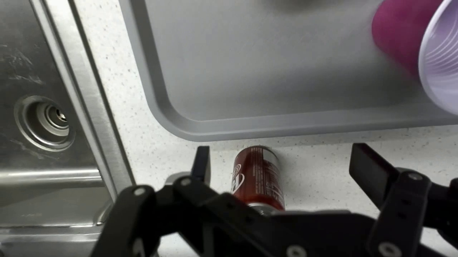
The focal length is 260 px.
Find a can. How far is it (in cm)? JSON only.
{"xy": [255, 185], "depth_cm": 25.4}
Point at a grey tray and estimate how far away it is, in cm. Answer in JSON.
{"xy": [261, 68], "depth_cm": 28.0}
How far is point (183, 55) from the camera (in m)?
0.28
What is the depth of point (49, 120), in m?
0.53
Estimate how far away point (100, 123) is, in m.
0.33
